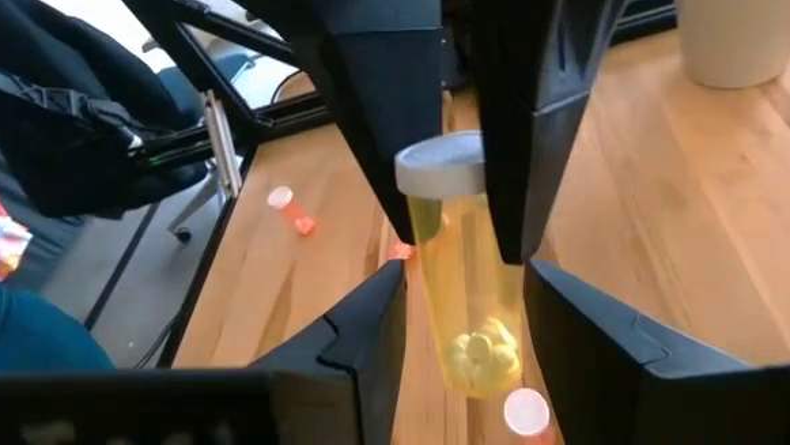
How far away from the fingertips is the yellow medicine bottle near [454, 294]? 1 centimetre
